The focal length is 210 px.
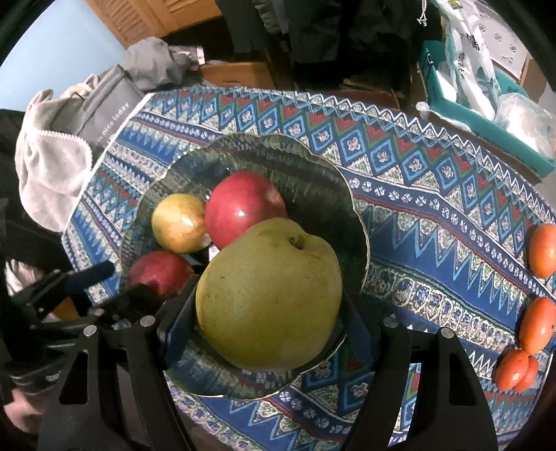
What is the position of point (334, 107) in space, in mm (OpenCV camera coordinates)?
(77, -139, 218)

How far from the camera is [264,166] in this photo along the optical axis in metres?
0.208

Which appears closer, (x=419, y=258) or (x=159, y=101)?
(x=419, y=258)

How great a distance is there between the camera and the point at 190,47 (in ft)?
1.983

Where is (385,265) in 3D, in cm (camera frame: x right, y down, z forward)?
(9.5, 3.3, 15.4)

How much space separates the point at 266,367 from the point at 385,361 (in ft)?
0.175

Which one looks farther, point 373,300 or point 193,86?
point 193,86

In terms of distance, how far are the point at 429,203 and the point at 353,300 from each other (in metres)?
0.131

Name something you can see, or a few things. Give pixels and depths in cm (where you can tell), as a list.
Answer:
- orange fruits (537,324)
- dark bowl (347,195): 14.7 cm
- green pear (269,295): 7.8 cm

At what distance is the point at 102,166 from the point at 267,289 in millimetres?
457

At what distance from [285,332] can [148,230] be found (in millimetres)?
212

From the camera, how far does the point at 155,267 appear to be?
6.43 inches

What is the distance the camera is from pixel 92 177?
1.083 ft

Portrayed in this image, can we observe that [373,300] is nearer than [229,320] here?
No

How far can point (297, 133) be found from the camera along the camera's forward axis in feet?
0.763

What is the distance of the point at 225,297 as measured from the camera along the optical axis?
8.2cm

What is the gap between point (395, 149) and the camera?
0.186 m

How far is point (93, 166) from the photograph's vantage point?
1.135 feet
